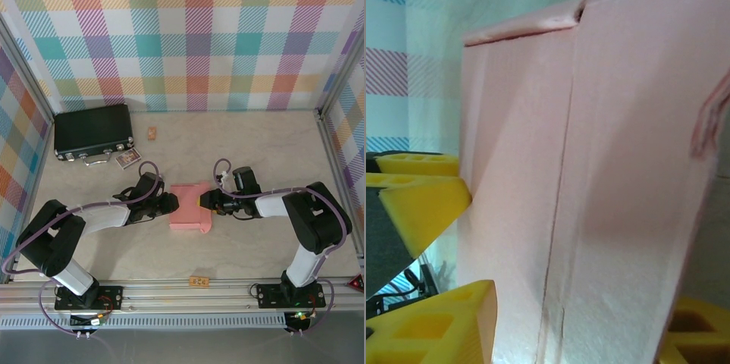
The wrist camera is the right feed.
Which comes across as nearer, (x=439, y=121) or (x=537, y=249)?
(x=537, y=249)

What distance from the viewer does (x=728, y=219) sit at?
0.274ft

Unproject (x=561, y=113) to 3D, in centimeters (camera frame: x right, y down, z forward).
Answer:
(0.4, -1.9, 8.4)

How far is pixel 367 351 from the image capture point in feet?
0.183

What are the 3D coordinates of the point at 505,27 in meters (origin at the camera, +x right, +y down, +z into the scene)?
(-0.015, -0.055, 0.106)

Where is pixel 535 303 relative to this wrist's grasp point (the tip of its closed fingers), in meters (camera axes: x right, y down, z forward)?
(-0.005, 0.006, 0.009)

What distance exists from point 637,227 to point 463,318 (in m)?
0.044

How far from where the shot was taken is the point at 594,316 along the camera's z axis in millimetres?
75

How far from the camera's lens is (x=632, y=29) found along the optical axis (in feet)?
0.202

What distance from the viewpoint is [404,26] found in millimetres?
588

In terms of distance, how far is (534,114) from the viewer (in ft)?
0.320

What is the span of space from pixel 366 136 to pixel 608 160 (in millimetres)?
671

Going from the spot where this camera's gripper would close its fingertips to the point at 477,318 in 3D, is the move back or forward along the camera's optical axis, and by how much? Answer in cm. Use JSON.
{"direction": "back", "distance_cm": 2.1}

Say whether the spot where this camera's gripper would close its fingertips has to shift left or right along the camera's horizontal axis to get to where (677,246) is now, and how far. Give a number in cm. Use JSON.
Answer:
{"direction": "right", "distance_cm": 2.3}

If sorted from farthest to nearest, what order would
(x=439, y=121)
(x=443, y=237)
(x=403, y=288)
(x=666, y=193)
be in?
(x=403, y=288) → (x=443, y=237) → (x=439, y=121) → (x=666, y=193)

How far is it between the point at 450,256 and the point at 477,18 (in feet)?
0.876

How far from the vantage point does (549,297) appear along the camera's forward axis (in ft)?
0.308

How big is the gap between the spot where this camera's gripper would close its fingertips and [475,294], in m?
0.025

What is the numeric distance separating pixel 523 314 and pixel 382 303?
1.379 feet

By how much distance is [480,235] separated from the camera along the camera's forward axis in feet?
0.472

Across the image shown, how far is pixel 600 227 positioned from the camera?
0.072 meters

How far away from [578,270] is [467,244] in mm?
97

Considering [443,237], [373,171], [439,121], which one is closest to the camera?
[373,171]

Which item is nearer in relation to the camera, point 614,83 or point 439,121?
point 614,83

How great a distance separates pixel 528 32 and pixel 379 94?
2.030 ft

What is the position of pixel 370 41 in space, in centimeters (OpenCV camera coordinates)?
(-34.0, -27.0, 56.5)

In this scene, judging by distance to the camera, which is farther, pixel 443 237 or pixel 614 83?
pixel 443 237
